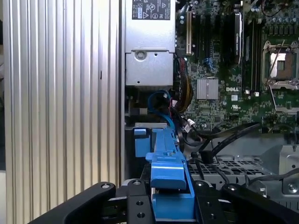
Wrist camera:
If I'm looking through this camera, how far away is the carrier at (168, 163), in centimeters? 11.5 centimeters
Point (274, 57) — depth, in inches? 14.9 inches
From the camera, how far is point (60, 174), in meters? 0.414 meters
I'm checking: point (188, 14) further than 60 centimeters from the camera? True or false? False
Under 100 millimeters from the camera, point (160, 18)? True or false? False
